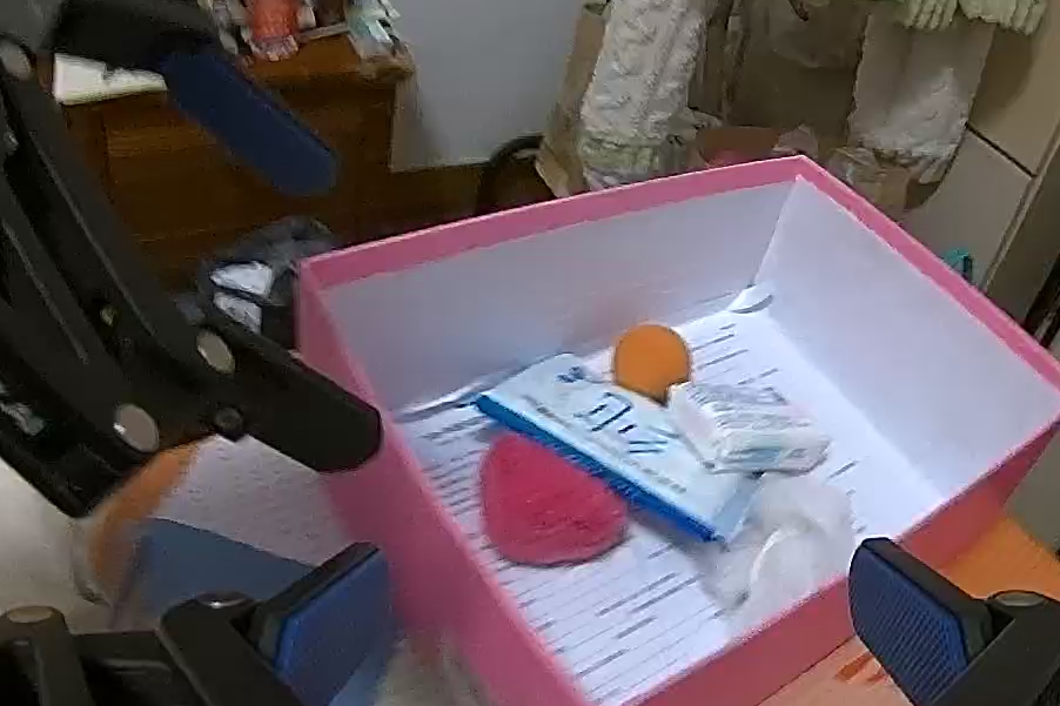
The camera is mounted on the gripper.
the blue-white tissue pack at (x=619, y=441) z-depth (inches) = 15.3
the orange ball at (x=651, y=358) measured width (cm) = 4.0
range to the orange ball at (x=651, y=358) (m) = 0.432
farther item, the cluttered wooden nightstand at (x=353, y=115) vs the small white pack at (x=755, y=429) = cluttered wooden nightstand
